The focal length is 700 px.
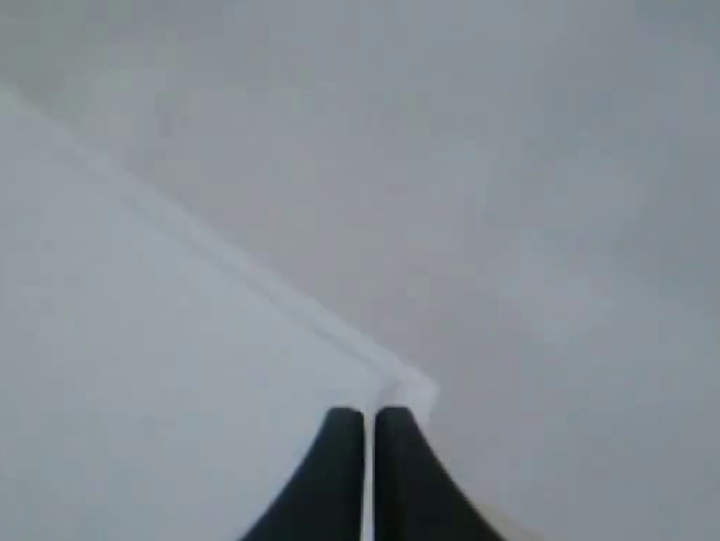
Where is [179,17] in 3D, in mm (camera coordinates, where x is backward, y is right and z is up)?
(-524, -132, 185)

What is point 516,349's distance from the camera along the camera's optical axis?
0.56m

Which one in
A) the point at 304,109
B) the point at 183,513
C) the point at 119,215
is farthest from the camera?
the point at 304,109

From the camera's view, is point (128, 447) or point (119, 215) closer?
point (128, 447)

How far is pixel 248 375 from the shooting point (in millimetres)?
334

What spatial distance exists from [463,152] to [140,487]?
0.34m

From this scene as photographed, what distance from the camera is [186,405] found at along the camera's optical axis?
303 millimetres

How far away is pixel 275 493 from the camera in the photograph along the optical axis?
28.9 cm

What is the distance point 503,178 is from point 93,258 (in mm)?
291

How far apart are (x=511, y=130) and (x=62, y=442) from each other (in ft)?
1.17

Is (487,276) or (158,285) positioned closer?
(158,285)

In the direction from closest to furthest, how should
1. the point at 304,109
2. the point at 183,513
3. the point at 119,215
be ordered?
the point at 183,513
the point at 119,215
the point at 304,109

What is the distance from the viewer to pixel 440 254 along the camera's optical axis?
21.48 inches

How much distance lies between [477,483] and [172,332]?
1.232ft

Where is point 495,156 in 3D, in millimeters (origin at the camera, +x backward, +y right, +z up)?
(-505, 98, 82)

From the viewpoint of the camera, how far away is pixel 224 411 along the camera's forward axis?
0.31 meters

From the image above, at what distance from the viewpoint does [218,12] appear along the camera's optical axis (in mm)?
514

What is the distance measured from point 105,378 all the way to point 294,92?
0.971 feet

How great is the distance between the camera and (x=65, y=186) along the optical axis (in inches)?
14.90

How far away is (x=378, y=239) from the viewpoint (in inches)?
21.83

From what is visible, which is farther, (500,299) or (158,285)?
(500,299)

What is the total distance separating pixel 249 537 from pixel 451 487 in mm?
27

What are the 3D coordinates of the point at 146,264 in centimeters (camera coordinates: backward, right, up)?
(-36.2, -10.8, 0.3)
